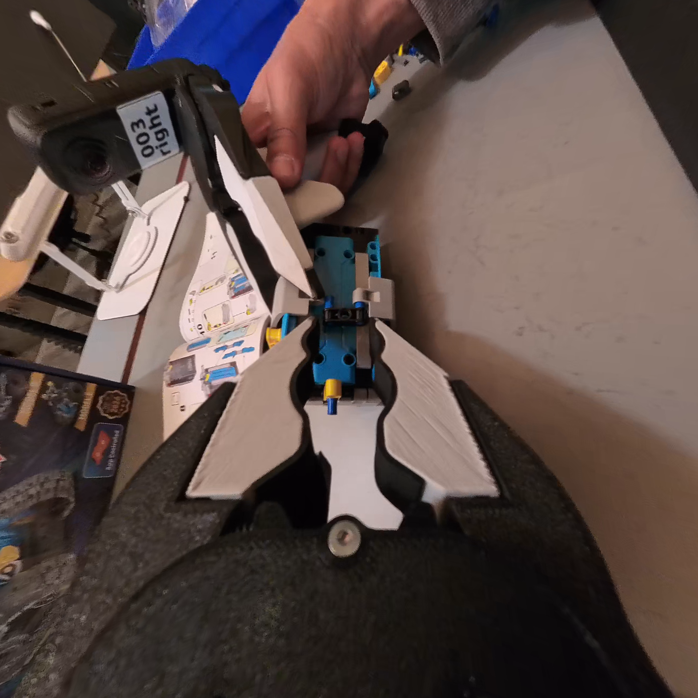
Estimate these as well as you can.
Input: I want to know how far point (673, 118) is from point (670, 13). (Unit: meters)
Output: 0.058 m or so.
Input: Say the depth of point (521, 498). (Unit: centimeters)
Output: Somewhere near 6.2 cm.
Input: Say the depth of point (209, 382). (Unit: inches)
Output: Maybe 10.0 in.
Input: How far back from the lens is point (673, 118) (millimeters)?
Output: Roughly 142 mm from the viewpoint.
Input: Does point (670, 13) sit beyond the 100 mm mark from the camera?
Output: yes
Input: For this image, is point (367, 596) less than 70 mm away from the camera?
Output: yes
